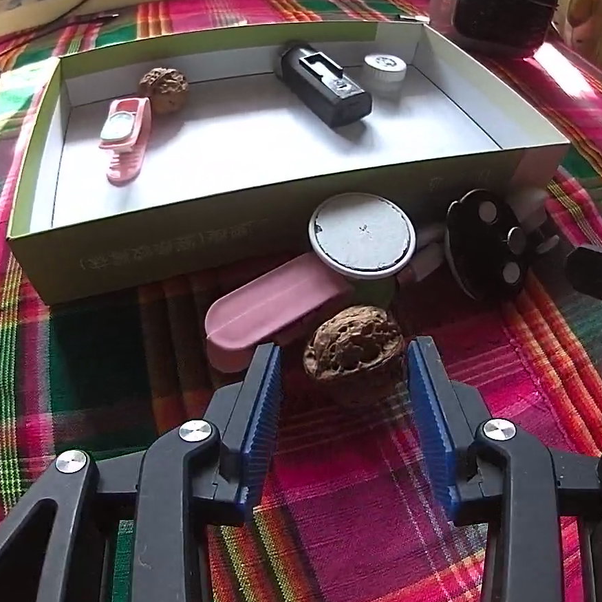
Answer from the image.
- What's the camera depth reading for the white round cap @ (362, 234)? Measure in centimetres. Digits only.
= 13.1
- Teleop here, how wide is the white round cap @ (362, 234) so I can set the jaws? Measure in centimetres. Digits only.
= 3.4
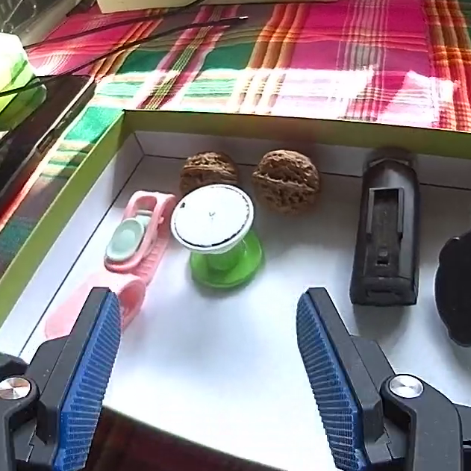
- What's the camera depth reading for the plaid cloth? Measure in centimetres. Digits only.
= 28.4
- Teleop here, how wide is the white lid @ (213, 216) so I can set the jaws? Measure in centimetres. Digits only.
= 3.3
